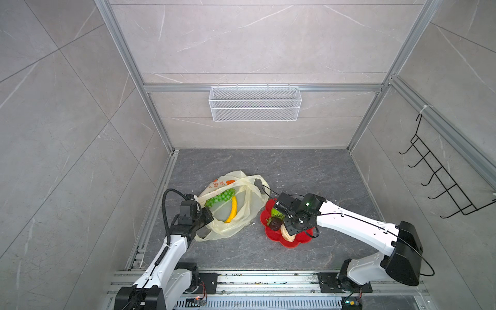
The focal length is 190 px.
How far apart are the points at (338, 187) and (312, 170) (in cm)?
16.3
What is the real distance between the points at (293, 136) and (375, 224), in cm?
80.3
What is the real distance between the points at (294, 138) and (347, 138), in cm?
34.5
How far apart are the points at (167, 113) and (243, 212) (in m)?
0.695
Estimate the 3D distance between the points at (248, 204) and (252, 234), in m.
0.138
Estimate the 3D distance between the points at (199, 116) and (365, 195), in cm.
101.6
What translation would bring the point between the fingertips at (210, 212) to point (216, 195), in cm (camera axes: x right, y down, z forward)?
2.2, -7.6, 3.0
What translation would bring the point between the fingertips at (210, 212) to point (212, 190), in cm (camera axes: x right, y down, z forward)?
0.4, -9.8, 2.8
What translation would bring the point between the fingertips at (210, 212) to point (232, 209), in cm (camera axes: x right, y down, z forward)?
9.7, -0.2, 5.1
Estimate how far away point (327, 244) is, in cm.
85.2
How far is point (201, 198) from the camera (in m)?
0.888
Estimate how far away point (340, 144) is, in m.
1.257
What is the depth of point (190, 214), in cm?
66.9
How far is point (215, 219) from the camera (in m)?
0.870
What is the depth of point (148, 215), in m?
0.995
